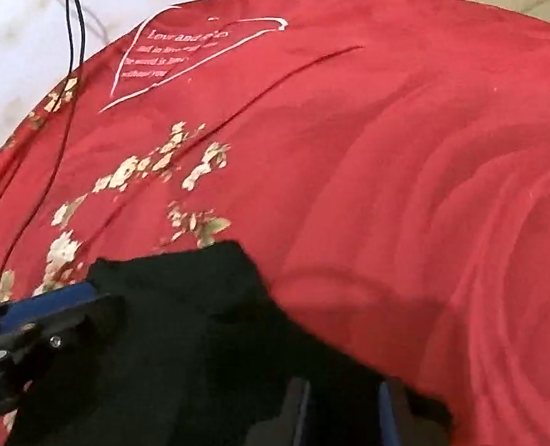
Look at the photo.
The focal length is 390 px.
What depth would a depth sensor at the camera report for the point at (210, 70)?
approx. 33.3 cm
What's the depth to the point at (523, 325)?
approx. 10.7 cm
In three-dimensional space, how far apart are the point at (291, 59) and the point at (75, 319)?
approx. 23.0 cm
